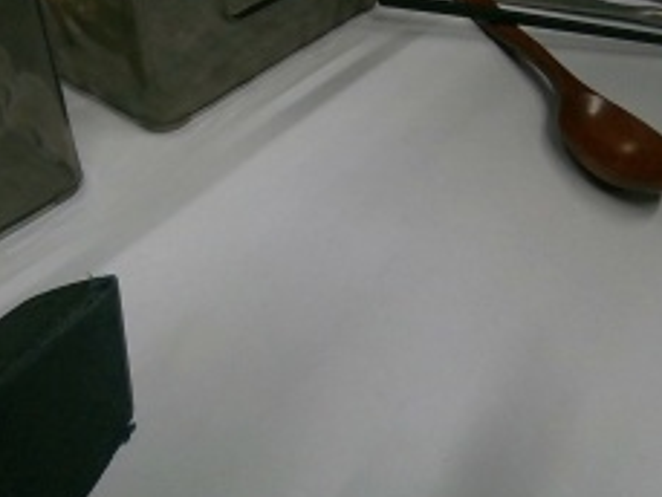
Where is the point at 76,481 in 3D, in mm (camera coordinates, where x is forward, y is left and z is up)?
(79, 31, -29)

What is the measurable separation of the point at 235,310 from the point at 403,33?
7.04 inches

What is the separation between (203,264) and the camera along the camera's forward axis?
0.195m

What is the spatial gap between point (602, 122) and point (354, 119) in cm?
9.5

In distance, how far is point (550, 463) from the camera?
0.508 feet

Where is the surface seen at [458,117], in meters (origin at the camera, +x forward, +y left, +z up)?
(0.254, -0.053, 0.054)

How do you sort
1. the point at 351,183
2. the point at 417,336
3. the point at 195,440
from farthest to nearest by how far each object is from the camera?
1. the point at 351,183
2. the point at 417,336
3. the point at 195,440

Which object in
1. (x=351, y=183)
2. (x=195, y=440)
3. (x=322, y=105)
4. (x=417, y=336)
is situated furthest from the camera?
(x=322, y=105)

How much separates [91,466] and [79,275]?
0.117m

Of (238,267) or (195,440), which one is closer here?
(195,440)

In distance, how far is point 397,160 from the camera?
234mm

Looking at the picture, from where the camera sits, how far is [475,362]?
0.573 feet

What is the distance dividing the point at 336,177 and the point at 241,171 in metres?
0.034

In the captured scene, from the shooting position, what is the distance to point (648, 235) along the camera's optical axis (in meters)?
0.214

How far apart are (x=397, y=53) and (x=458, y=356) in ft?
0.533

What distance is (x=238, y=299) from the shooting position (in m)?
0.186

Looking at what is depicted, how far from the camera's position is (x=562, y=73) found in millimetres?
257

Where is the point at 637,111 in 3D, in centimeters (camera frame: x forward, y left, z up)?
(26.7, -13.5, 6.1)

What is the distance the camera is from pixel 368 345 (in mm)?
177

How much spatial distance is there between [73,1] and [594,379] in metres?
0.208

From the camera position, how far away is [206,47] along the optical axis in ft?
0.757

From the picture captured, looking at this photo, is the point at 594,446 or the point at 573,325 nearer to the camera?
the point at 594,446

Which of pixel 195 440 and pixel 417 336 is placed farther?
pixel 417 336
